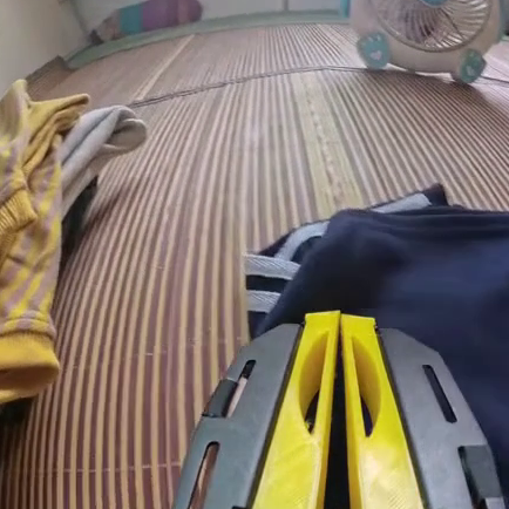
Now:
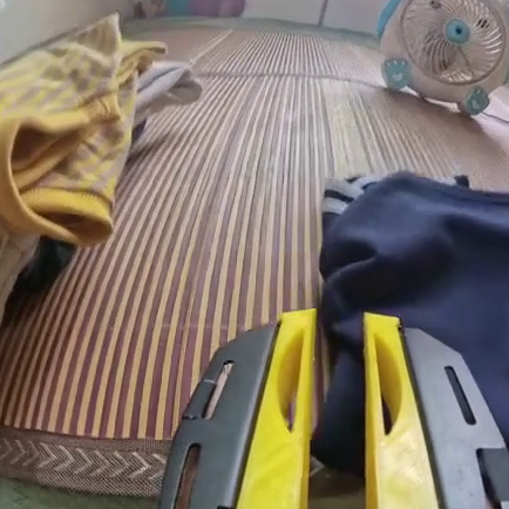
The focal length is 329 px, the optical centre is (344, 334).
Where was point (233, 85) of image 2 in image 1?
[193, 103]
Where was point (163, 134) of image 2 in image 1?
[117, 188]
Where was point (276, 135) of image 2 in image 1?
[242, 157]
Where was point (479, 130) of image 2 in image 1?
[479, 99]
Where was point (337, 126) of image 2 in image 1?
[313, 132]
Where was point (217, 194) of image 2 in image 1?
[178, 266]
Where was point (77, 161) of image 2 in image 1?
[3, 289]
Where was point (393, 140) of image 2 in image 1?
[381, 132]
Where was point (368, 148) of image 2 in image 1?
[352, 149]
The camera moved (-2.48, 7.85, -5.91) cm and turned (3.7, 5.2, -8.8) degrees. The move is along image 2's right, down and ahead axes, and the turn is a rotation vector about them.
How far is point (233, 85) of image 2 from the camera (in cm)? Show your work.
Same point in image 1: (193, 103)
Lens distortion: too large to triangulate
Depth ≈ 50.3 cm
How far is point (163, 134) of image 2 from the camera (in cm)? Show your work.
Same point in image 1: (117, 188)
Lens distortion: too large to triangulate
Depth ≈ 36.4 cm
